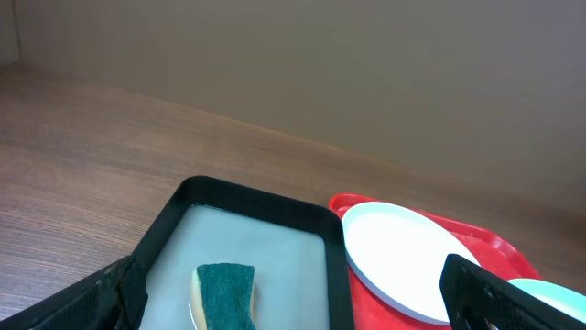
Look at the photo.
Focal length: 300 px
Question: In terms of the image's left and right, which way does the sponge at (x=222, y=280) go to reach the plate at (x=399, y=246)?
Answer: right

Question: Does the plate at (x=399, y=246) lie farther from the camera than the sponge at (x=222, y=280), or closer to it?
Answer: farther

